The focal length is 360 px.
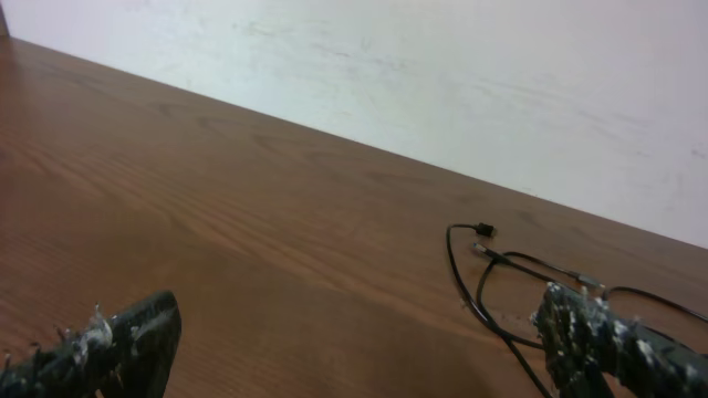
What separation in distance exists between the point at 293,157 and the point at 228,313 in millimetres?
290

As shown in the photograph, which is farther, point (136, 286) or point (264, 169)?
point (264, 169)

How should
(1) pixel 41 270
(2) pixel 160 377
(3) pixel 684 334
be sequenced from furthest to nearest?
(3) pixel 684 334
(1) pixel 41 270
(2) pixel 160 377

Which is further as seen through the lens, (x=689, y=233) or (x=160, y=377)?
(x=689, y=233)

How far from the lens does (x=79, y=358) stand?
2.48 inches

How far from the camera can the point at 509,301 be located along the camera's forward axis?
13.94 inches

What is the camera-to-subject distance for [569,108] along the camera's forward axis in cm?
48.4

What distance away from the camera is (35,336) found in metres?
0.244

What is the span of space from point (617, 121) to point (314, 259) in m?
0.438

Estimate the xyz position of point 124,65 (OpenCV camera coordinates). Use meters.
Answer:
(-0.455, -0.265, 0.715)

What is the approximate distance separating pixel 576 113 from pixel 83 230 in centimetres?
59.6

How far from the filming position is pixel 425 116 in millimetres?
550

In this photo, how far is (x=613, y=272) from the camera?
425mm

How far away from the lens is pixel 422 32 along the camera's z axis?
1.651 ft

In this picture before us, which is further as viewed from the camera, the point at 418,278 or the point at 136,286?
the point at 418,278

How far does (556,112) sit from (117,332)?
0.553 m

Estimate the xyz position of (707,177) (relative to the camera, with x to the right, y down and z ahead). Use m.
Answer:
(0.469, -0.026, 0.469)

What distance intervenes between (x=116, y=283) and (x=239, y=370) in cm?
13.2

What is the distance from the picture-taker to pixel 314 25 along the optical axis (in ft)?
1.802

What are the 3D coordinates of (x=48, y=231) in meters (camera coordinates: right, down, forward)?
(-0.279, 0.031, 0.327)

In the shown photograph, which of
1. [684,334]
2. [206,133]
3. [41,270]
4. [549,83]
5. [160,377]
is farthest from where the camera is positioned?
[206,133]

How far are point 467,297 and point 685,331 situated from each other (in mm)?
230

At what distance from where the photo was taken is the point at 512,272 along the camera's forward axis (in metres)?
0.394
